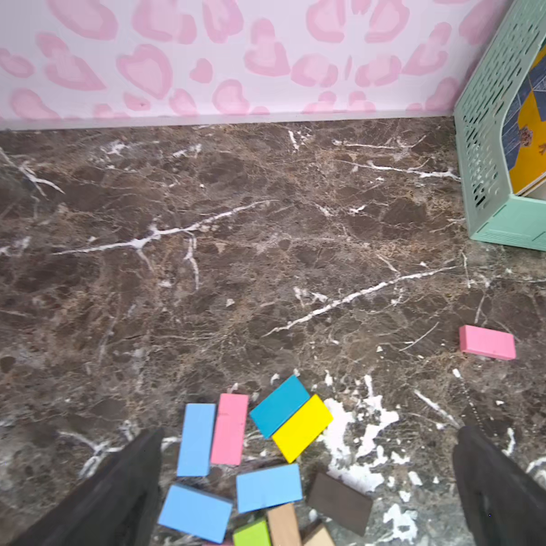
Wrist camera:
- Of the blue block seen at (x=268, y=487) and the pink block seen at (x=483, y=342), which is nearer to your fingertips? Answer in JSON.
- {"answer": "blue block"}
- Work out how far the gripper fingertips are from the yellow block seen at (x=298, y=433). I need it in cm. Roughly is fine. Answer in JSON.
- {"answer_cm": 24}
